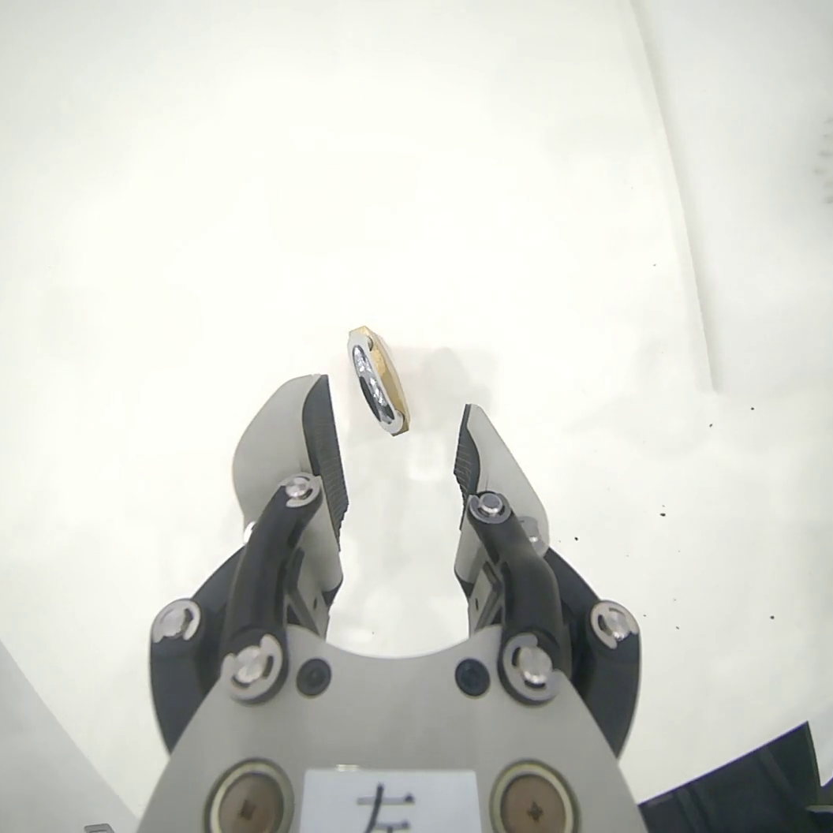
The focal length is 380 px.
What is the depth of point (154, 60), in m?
0.164
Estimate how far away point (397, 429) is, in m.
0.135
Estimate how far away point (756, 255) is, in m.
0.163
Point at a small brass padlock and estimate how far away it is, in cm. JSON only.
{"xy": [376, 376], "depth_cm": 12.5}
